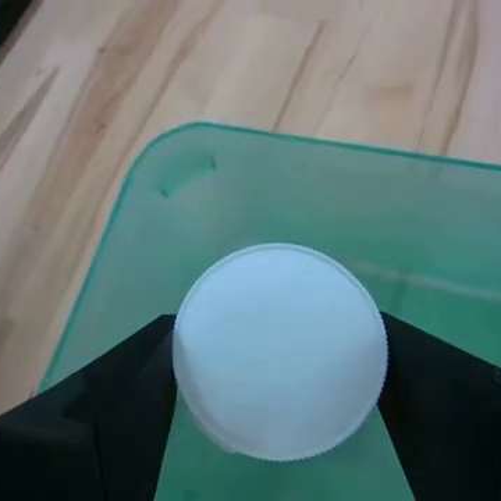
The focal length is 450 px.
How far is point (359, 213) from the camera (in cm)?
17.5
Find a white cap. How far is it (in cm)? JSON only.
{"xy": [281, 359], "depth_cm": 9.1}
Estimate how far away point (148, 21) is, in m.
0.242
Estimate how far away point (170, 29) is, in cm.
23.6
